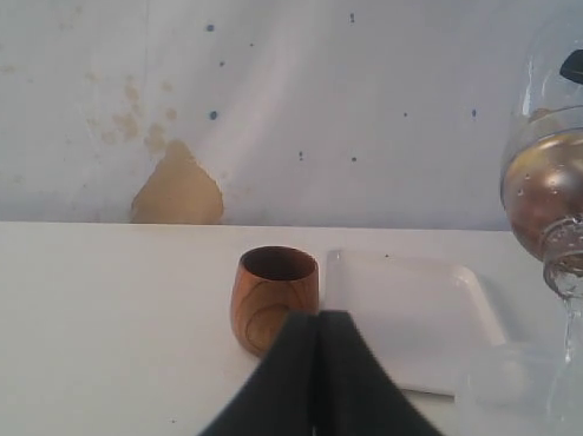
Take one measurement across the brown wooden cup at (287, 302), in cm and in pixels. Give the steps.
Physical span ≈ 6.1 cm
Opposite edges: (231, 302), (318, 302)
Apparent span = 318 - 231 = 87 px
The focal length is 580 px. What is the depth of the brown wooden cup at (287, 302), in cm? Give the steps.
Distance from the camera = focal length × physical span / apparent span = 580 × 6.1 / 87 = 40.7 cm
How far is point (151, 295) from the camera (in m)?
0.486
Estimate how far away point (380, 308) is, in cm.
49.8
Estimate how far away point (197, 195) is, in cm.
63.5
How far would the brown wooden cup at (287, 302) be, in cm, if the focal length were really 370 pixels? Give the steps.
Distance from the camera = focal length × physical span / apparent span = 370 × 6.1 / 87 = 25.9 cm
